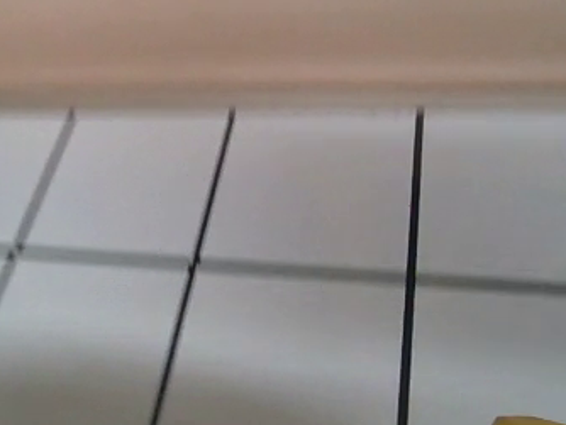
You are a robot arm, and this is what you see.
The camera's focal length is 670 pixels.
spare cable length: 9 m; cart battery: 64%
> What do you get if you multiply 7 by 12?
Multiplying 7 by 12 gives 84.
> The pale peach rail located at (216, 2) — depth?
Close to 35.5 cm.
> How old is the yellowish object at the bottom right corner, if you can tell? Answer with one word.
Unknown
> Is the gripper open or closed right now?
I can't tell, because the gripper's jaws aren't clearly visible in this photo.
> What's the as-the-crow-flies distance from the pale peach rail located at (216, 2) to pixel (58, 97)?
I'd say 12.1 cm.
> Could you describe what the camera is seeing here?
The view is a blurry close-up of a white surface divided into panels or tiles by dark and grey lines. A pale peach band runs across the top, and a bit of something yellowish pokes in at the bottom right corner.
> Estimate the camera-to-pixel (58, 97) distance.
That's 40.3 cm.
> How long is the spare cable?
The spare cable is 9 m long.
